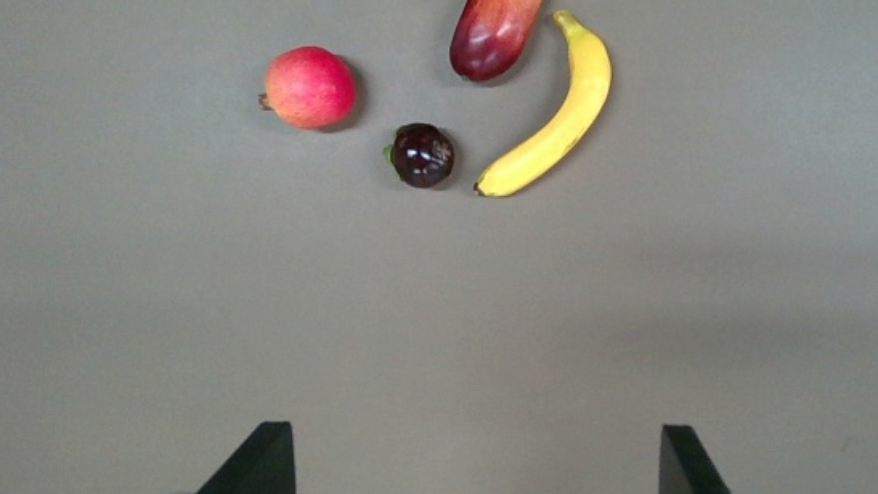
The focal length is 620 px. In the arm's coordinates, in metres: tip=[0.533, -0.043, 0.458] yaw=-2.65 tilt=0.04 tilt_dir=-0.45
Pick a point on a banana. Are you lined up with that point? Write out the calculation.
Banana: at (522, 166)
Spot straight below the gripper: (516, 257)
Gap right in the picture ≈ 0.008 m
Gap up in the picture ≈ 0.091 m
Picture right, in the arm's axes = (cos(yaw), sin(yaw)) = (cos(-2.65), sin(-2.65)) = (-0.882, -0.472)
Picture up, in the arm's axes = (-sin(yaw), cos(yaw)) = (0.472, -0.882)
Move = gap right × picture right + gap up × picture up = 0.008 × (-0.882, -0.472) + 0.091 × (0.472, -0.882) = (0.036, -0.084) m
Goal = tip + move = (0.533, -0.043) + (0.036, -0.084) = (0.569, -0.127) m
Distance to move = √(0.036² + (-0.084)²) = 0.091 m
Lined up (within 0.02 m)? 0.091 ≥ 0.02, so no
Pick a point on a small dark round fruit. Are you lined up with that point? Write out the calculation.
Small dark round fruit: at (419, 154)
Spot straight below the gripper: (516, 257)
Gap right in the picture ≈ -0.086 m
Gap up in the picture ≈ 0.103 m
Picture right, in the arm's axes = (cos(yaw), sin(yaw)) = (cos(-2.65), sin(-2.65)) = (-0.882, -0.472)
Picture up, in the arm's axes = (-sin(yaw), cos(yaw)) = (0.472, -0.882)
Move = gap right × picture right + gap up × picture up = -0.086 × (-0.882, -0.472) + 0.103 × (0.472, -0.882) = (0.124, -0.050) m
Goal = tip + move = (0.533, -0.043) + (0.124, -0.050) = (0.657, -0.093) m
Distance to move = √(0.124² + (-0.050)²) = 0.134 m
Lined up (within 0.02 m)? 0.134 ≥ 0.02, so no
